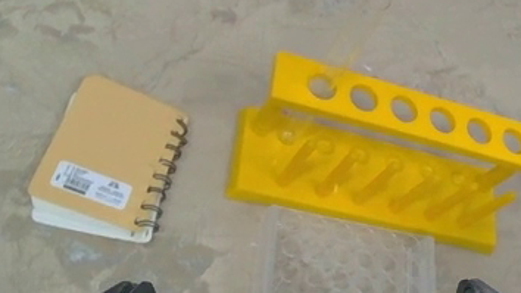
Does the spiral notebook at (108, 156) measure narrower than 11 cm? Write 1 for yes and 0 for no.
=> 1
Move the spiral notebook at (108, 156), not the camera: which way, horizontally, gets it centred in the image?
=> Right.
